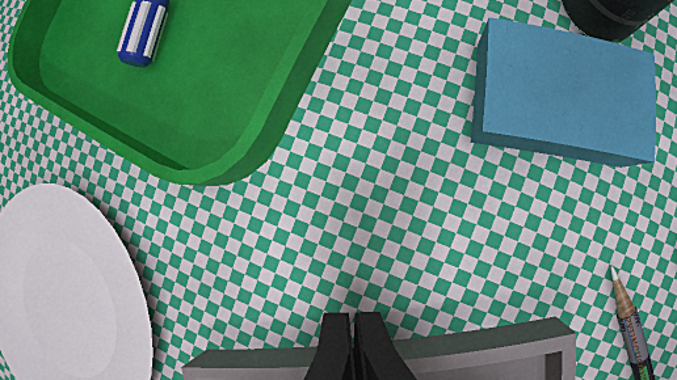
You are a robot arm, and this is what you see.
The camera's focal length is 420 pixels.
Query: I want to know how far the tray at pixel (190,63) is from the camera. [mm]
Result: 241
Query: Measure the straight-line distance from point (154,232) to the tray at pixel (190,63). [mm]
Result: 110
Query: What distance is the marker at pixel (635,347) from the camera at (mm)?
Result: 183
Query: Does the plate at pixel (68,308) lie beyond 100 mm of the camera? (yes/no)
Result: Yes
